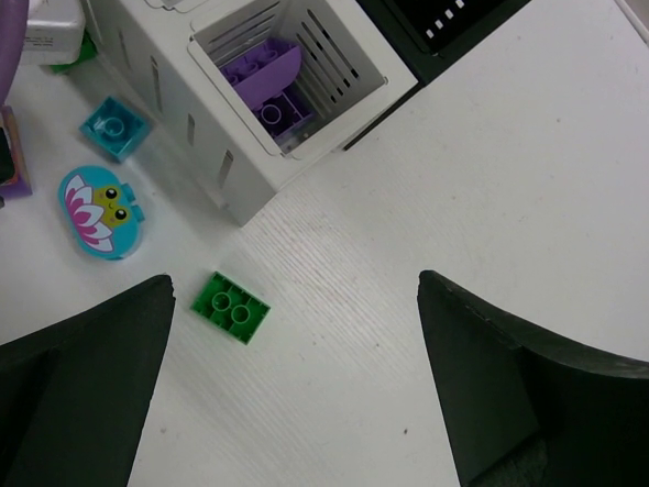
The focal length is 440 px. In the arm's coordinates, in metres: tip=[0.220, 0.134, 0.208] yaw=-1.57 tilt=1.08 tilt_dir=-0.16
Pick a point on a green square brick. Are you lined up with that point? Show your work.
Green square brick: at (223, 302)
Spot straight below the gripper: (236, 296)
Error right in the image ≈ -0.009 m
Error up in the image ≈ -0.004 m
Image right, in the arm's axes = (cos(yaw), sin(yaw)) = (cos(-1.57), sin(-1.57)) = (0.001, -1.000)
Image up, in the arm's axes = (-sin(yaw), cos(yaw)) = (1.000, 0.001)
Move = error right × image right + error up × image up = -0.009 × (0.001, -1.000) + (-0.004) × (1.000, 0.001) = (-0.004, 0.009) m
Goal = tip + move = (0.220, 0.134) + (-0.004, 0.009) = (0.216, 0.143) m
Distance to move = √((-0.004)² + 0.009²) = 0.010 m
Lined up (within 0.02 m)? 0.010 < 0.02, so yes
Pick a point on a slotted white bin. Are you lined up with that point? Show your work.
Slotted white bin: at (169, 20)
Spot straight below the gripper: (236, 296)
Error right in the image ≈ -0.049 m
Error up in the image ≈ 0.129 m
Image right, in the arm's axes = (cos(yaw), sin(yaw)) = (cos(-1.57), sin(-1.57)) = (0.001, -1.000)
Image up, in the arm's axes = (-sin(yaw), cos(yaw)) = (1.000, 0.001)
Move = error right × image right + error up × image up = -0.049 × (0.001, -1.000) + 0.129 × (1.000, 0.001) = (0.129, 0.049) m
Goal = tip + move = (0.220, 0.134) + (0.129, 0.049) = (0.349, 0.183) m
Distance to move = √(0.129² + 0.049²) = 0.138 m
Lined up (within 0.02 m)? 0.138 ≥ 0.02, so no
